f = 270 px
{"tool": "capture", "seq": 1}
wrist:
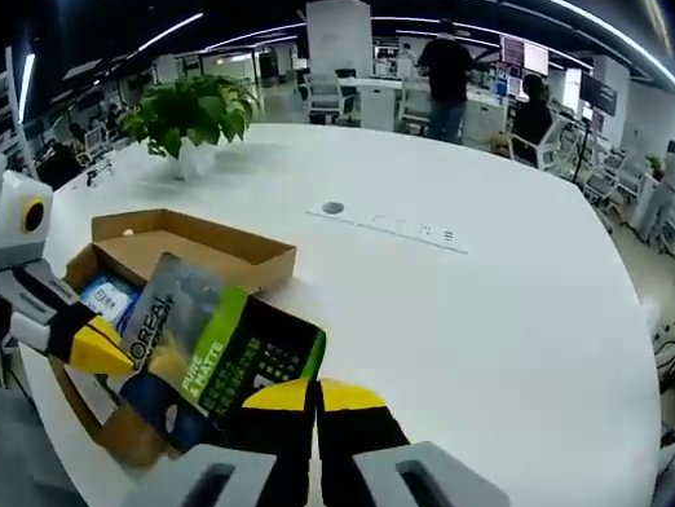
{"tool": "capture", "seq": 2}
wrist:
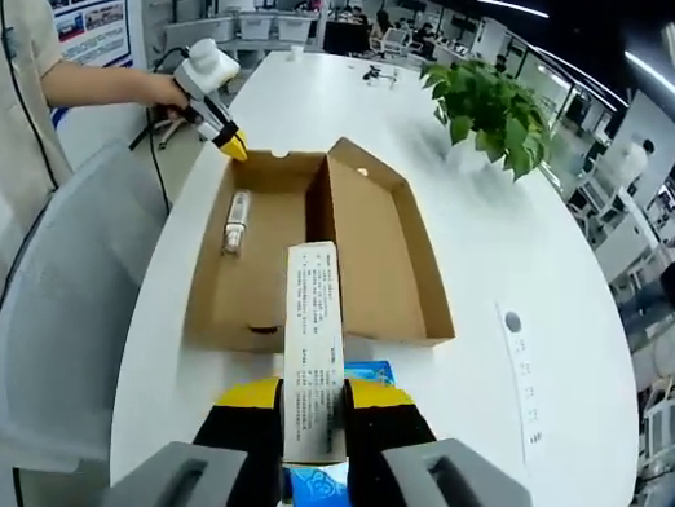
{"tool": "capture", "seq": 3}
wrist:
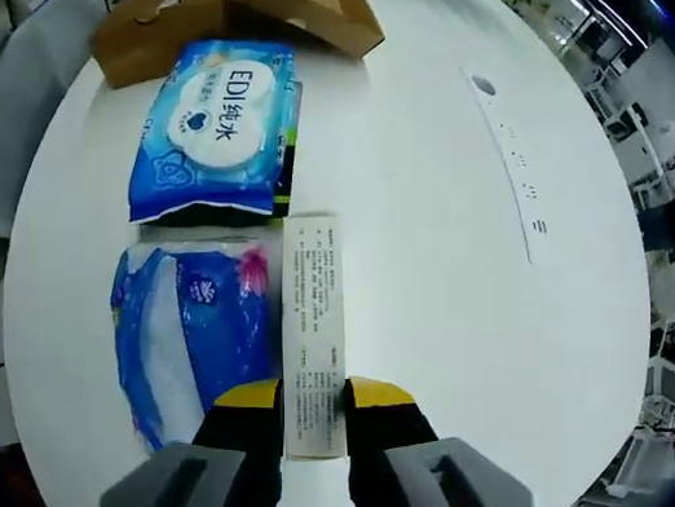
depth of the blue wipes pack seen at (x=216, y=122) 161 mm
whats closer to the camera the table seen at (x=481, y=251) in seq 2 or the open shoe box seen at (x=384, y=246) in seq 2 The open shoe box
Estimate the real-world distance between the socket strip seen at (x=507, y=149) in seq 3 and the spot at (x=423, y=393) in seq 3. 281 mm
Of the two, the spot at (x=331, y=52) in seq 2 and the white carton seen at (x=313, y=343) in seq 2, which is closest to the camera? The white carton seen at (x=313, y=343) in seq 2
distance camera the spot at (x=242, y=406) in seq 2 81 mm
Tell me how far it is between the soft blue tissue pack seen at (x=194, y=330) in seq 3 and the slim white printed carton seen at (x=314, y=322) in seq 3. 56 mm
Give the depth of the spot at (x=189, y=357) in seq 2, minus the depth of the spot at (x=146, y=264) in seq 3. 158 mm
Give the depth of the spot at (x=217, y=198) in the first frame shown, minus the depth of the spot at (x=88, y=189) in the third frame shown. 394 mm
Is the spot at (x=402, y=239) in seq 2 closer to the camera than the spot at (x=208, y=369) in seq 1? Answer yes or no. No
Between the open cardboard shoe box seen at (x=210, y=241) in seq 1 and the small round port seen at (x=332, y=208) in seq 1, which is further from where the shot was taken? The small round port
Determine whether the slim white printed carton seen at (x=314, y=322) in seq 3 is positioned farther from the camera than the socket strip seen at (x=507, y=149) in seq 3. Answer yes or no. No
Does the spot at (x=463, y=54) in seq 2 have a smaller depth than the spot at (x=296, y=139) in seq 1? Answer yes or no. No
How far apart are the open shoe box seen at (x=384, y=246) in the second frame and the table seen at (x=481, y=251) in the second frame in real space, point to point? 238 mm
